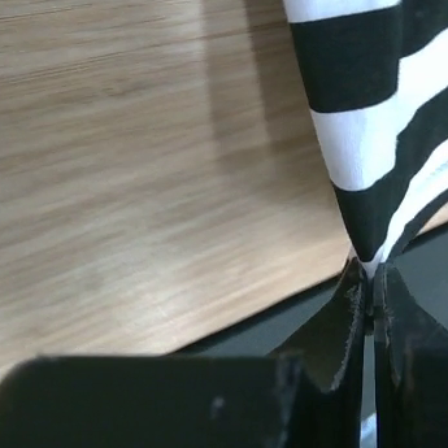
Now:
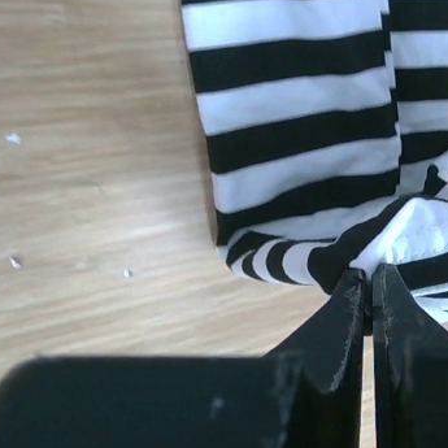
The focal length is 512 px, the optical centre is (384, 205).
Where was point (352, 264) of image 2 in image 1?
moved
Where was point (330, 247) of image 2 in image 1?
moved
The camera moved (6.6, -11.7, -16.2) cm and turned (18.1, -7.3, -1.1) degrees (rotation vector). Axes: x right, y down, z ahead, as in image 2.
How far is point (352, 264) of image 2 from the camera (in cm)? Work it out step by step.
Same point in image 1: it moved, so can't triangulate
Estimated depth ≈ 14.6 cm
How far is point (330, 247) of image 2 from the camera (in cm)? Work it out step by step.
Same point in image 1: it moved, so can't triangulate
Estimated depth ≈ 16.8 cm
